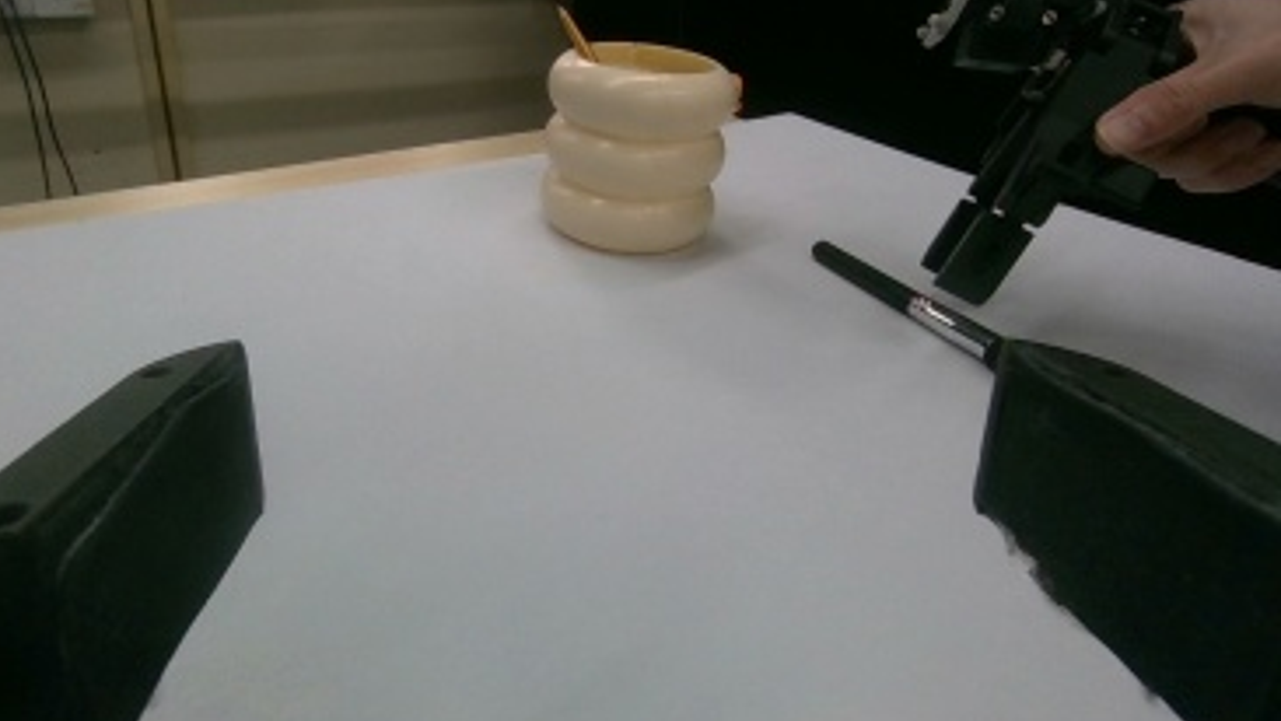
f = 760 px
Width of the cup please. -> Best guess: 95mm.
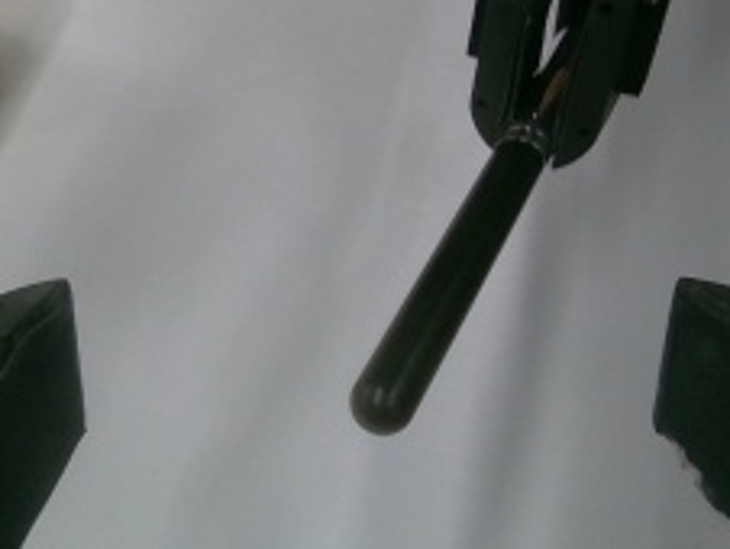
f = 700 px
Width of the brush handle at (408, 356) please. -> Best guess: 11mm.
